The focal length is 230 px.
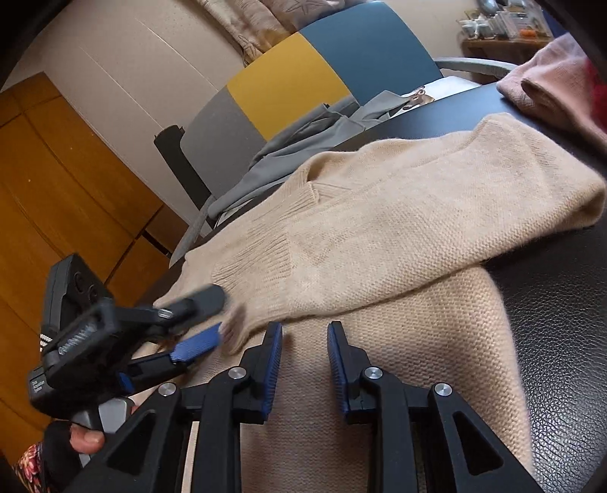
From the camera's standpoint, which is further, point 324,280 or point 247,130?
point 247,130

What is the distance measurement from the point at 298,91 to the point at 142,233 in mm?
1117

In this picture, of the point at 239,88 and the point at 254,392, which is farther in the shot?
the point at 239,88

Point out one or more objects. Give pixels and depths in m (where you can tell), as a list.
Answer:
- pink garment [549, 83]
- dark leather-look table [561, 341]
- beige sweater [398, 235]: 0.126 m
- grey garment [303, 148]: 0.678 m

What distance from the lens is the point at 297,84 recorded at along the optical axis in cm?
66.6

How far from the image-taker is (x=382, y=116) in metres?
0.50

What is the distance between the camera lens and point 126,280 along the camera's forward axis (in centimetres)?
95.6

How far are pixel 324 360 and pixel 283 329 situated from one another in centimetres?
3.7

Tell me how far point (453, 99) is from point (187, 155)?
1.09m

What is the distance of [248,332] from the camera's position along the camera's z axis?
15.6cm

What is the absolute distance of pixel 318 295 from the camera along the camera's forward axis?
13.5cm

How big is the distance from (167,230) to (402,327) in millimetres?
1520

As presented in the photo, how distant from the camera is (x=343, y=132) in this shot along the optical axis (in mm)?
598

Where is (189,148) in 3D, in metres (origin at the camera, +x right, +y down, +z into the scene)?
(-0.533, -0.555, 0.914)

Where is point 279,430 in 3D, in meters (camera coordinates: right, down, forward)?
(-0.012, 0.087, 0.100)

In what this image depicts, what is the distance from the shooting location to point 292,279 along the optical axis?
15.6 cm

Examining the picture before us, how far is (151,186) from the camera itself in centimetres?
127.3

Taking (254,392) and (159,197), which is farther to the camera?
(159,197)
